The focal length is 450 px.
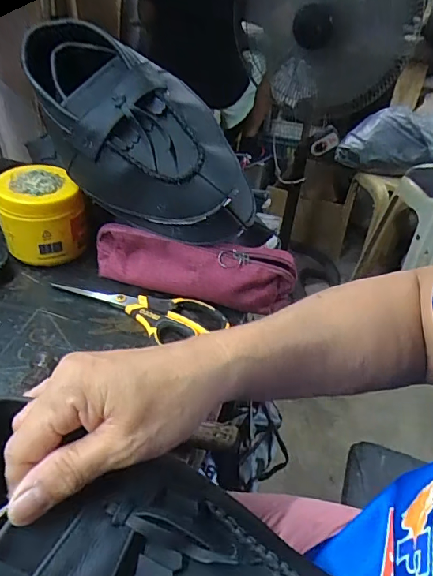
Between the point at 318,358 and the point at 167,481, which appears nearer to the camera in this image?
the point at 167,481

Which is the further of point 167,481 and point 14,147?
point 14,147

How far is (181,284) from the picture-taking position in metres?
0.499

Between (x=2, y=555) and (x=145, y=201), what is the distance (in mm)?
343

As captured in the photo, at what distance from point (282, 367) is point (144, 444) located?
0.102 metres

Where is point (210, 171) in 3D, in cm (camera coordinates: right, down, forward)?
(-0.6, -11.8, 45.7)

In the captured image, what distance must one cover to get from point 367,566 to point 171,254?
0.339 meters

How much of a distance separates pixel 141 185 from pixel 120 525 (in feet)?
1.091

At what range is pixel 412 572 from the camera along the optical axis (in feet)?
0.656

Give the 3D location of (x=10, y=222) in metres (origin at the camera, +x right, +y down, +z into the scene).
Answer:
(-0.232, -0.074, 0.510)

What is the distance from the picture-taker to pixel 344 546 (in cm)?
26.9

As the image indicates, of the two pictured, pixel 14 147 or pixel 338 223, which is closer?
pixel 338 223

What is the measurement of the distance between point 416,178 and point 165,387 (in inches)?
47.19

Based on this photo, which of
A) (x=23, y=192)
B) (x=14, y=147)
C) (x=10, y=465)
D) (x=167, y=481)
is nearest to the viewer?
(x=10, y=465)

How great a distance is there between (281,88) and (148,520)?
4.446ft

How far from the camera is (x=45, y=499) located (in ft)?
0.689

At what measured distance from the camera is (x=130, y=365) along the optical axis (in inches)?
9.09

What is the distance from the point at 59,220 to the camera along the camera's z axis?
516 mm

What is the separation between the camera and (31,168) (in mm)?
539

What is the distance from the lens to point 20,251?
0.533 meters

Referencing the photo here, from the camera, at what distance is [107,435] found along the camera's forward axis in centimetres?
21.8

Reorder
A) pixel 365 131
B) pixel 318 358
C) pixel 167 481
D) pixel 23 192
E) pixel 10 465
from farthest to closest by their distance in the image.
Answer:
pixel 365 131, pixel 23 192, pixel 318 358, pixel 167 481, pixel 10 465

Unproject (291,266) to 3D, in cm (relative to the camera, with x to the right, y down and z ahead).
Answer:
(8.3, -2.4, 49.6)
